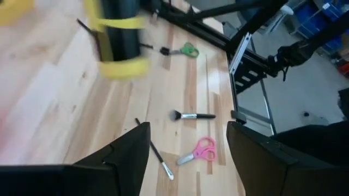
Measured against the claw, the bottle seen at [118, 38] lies left.
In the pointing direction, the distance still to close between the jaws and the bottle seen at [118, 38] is 3.1 cm.
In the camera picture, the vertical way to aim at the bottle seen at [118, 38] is up.
